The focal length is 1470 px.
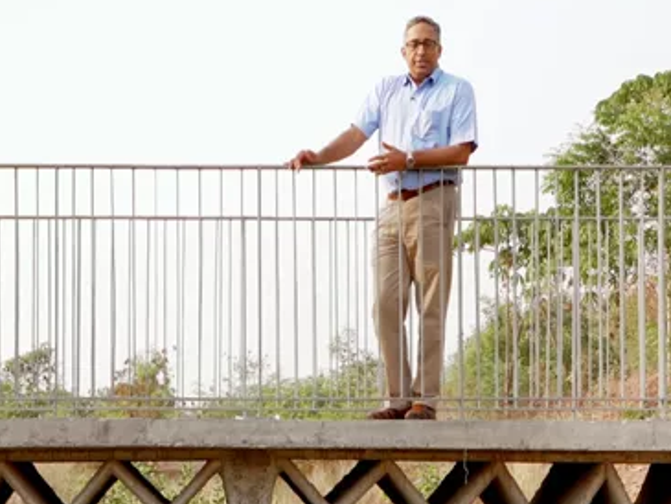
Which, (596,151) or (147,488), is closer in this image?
(147,488)

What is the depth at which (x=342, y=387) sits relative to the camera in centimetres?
1087

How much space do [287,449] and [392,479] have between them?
3.03ft

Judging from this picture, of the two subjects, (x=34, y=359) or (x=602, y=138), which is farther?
(x=602, y=138)

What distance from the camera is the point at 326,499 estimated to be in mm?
10272

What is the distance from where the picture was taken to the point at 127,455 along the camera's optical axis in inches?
390

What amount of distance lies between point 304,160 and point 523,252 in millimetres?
3158

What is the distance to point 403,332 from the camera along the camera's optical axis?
972 centimetres

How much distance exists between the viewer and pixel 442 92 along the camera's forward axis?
9715 millimetres

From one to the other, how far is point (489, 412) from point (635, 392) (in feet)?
23.5

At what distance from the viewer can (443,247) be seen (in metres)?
9.57

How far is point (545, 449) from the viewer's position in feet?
32.1

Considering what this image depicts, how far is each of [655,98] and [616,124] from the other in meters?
1.47

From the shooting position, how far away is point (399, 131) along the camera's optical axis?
9796 mm

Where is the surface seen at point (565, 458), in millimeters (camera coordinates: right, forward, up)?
(1560, 9979, -1405)

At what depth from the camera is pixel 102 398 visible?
9727 mm

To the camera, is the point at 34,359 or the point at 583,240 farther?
the point at 583,240

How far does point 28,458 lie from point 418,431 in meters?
2.66

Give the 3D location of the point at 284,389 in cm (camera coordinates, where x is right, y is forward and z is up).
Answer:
(-36, 1018, -95)

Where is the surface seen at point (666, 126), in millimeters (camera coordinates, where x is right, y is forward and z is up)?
(6261, 28201, 2376)

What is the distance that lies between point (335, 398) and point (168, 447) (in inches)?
46.4
